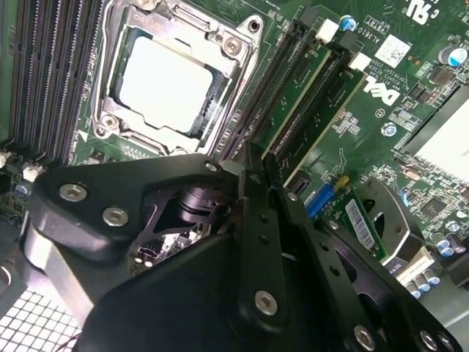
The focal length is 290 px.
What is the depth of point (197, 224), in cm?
11.2
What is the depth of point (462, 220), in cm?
19.0
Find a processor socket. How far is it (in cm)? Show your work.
Pixel: (178, 71)
Endpoints: (103, 65), (242, 91)
Size in the image = √((242 - 103)² + (91 - 65)²) = 141 px
Real size ≈ 7.6 cm
Depth = focal length × real size / size in the image = 290 × 7.6 / 141 = 15.6 cm
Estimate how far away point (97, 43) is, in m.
0.151
